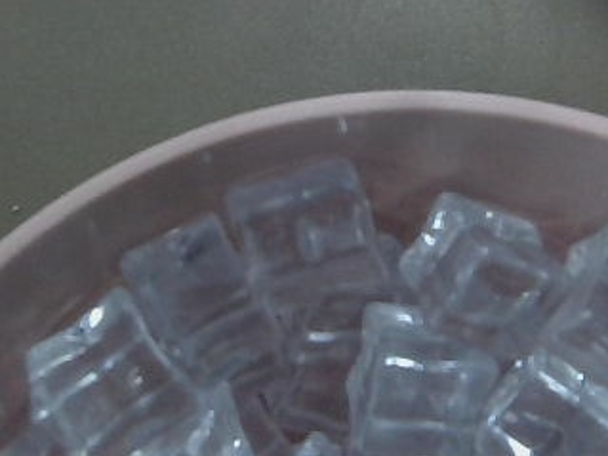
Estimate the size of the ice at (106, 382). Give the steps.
True size ~ 2.4 cm
Endpoints: (47, 425), (156, 348)
Size in the image = sqrt((156 - 47)**2 + (425 - 348)**2) = 133 px
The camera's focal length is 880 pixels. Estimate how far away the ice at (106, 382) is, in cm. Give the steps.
Distance from the camera = focal length * true size / size in the image = 880 * 2.4 / 133 = 15.9 cm
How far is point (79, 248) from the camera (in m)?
0.147
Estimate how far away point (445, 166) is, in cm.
15.2
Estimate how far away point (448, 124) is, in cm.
14.2
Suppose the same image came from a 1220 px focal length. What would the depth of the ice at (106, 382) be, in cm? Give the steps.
Distance from the camera = focal length * true size / size in the image = 1220 * 2.4 / 133 = 22.0 cm
